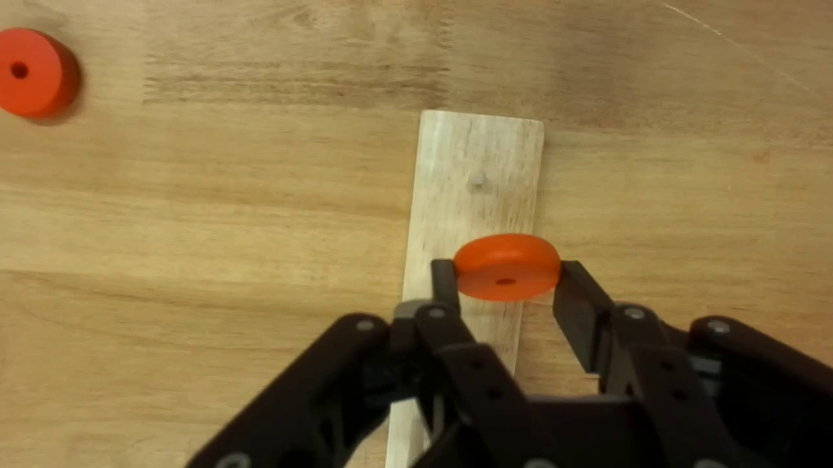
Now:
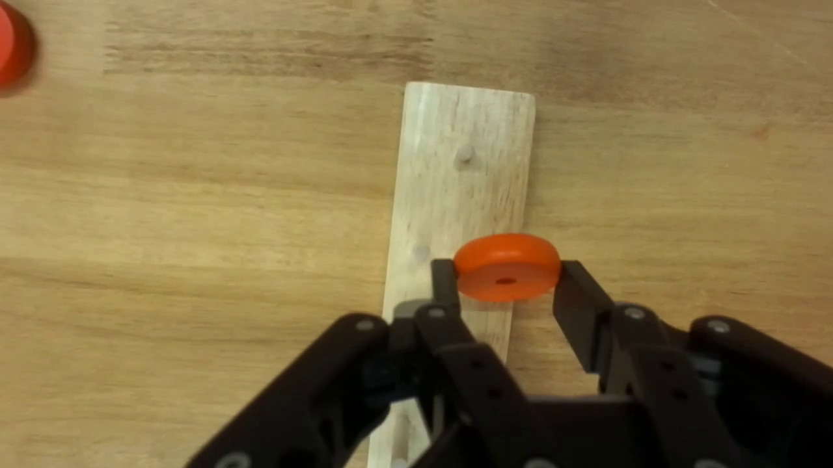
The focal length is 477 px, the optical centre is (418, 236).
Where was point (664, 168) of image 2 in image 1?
[669, 190]
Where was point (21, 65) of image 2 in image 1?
[67, 95]
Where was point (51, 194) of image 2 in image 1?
[96, 214]
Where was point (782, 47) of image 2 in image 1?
[785, 74]
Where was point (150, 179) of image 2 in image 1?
[186, 200]
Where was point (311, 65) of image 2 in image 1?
[334, 94]
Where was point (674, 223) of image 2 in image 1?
[677, 242]
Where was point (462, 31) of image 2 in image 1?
[476, 61]
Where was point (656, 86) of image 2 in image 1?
[662, 112]
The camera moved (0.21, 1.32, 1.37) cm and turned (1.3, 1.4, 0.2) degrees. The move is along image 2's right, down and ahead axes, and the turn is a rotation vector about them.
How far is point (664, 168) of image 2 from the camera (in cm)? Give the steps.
Match in image 1: (669, 190)
Lens distortion: small
With the camera's turn undone = (669, 190) rotated by (-1.3, -1.4, -0.2) degrees = (654, 201)
Disparity in y = 201 - 168 = 33 px
Pixels from centre = 201 - 236 = -35 px
Depth = (focal length * move down - pixels from centre * move ahead) / disparity = (477 * 1.32 - (-35) * 1.37) / 33 = (629.64 - (-47.95)) / 33 = 677.59 / 33 = 20.5 cm
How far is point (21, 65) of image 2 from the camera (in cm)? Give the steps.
Match in image 1: (67, 95)
Lens distortion: small
With the camera's turn undone = (67, 95) rotated by (-1.3, -1.4, -0.2) degrees = (51, 105)
Disparity in y = 105 - 65 = 40 px
Pixels from centre = 105 - 236 = -131 px
Depth = (focal length * move down - pixels from centre * move ahead) / disparity = (477 * 1.32 - (-131) * 1.37) / 40 = (629.64 - (-179.47)) / 40 = 809.11 / 40 = 20.2 cm
